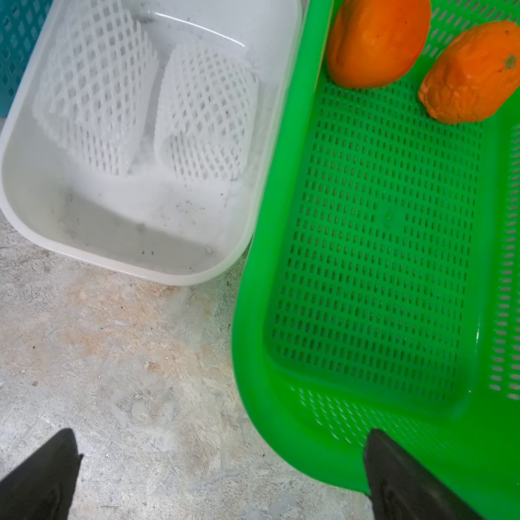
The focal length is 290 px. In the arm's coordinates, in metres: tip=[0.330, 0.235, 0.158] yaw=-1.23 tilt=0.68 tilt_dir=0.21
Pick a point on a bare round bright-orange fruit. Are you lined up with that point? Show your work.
Bare round bright-orange fruit: pixel (476, 74)
Going straight down, the gripper lands at: (198, 382)
Offset right in the image ≈ 0.215 m
Offset up in the image ≈ 0.229 m
Image right, in the arm's axes = (cos(yaw), sin(yaw)) = (cos(-1.23), sin(-1.23)) = (0.334, -0.942)
Image up, in the arm's axes = (-sin(yaw), cos(yaw)) = (0.942, 0.334)
Move = offset right · image right + offset up · image up = 0.215 · (0.334, -0.942) + 0.229 · (0.942, 0.334) = (0.288, -0.126) m
Target = tip + move = (0.330, 0.235) + (0.288, -0.126) = (0.618, 0.109) m
Distance to move = √(0.288² + (-0.126)²) = 0.314 m
Lined up (within 0.02 m)? 0.314 ≥ 0.02, so no
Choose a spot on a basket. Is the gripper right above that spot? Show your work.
Basket: pixel (444, 289)
Going straight down, the gripper lands at: (198, 382)
Offset right in the image ≈ 0.222 m
Offset up in the image ≈ 0.076 m
Image right, in the arm's axes = (cos(yaw), sin(yaw)) = (cos(-1.23), sin(-1.23)) = (0.334, -0.942)
Image up, in the arm's axes = (-sin(yaw), cos(yaw)) = (0.942, 0.334)
Move = offset right · image right + offset up · image up = 0.222 · (0.334, -0.942) + 0.076 · (0.942, 0.334) = (0.146, -0.184) m
Target = tip + move = (0.330, 0.235) + (0.146, -0.184) = (0.476, 0.051) m
Distance to move = √(0.146² + (-0.184)²) = 0.235 m
Lined up (within 0.02 m)? 0.235 ≥ 0.02, so no
